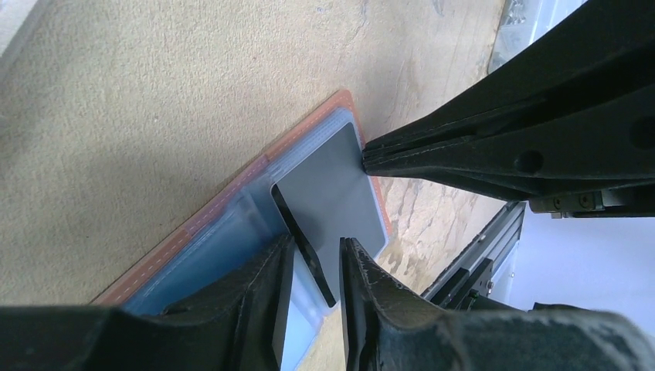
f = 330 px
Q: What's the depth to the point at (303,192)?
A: Looks like 15.0 centimetres.
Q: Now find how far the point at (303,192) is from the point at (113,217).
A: Estimated: 7.4 centimetres.
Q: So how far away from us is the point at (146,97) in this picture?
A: I'd estimate 10.0 centimetres.
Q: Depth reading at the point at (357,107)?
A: Roughly 18.0 centimetres.
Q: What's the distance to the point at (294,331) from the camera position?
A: Maybe 16.6 centimetres.
